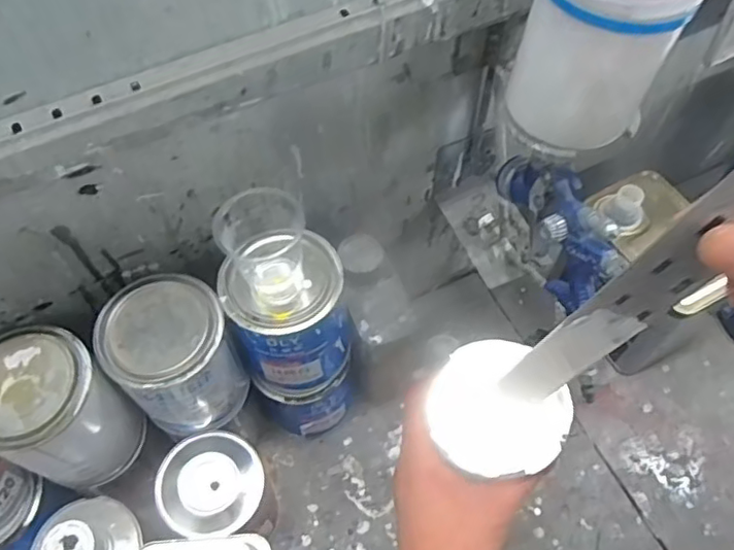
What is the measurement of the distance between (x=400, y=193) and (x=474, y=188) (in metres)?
0.09

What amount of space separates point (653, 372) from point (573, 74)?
1.673 ft

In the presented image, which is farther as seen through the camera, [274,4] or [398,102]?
[398,102]

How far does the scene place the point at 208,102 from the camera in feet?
1.32

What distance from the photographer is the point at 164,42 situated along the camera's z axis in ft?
1.30

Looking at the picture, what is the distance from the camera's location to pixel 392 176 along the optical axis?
611 mm

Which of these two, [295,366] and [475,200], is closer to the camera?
[295,366]

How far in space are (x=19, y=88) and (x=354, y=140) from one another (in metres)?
0.26

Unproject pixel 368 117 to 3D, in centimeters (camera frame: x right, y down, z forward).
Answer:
(0.1, -13.1, 52.8)

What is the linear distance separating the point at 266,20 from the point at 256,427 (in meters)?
0.46

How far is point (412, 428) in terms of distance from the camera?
0.40 meters

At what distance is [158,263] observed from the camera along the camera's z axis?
0.55 meters

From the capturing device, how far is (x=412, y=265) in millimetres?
750

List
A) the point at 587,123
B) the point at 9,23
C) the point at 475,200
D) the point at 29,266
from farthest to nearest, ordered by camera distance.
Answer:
the point at 475,200
the point at 29,266
the point at 587,123
the point at 9,23

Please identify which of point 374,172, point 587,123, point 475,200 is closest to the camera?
point 587,123

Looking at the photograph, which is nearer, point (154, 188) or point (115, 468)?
point (154, 188)

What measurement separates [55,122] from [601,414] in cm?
66.0

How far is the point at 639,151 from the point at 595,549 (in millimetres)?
485

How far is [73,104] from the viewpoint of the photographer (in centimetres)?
38.2

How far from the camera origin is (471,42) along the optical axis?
0.51 metres

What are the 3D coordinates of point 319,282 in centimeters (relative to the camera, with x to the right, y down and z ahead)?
(-4.2, 0.7, 54.0)

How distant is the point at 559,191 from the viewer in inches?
18.98

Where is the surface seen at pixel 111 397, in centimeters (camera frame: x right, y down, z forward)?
(-22.1, 10.6, 52.1)
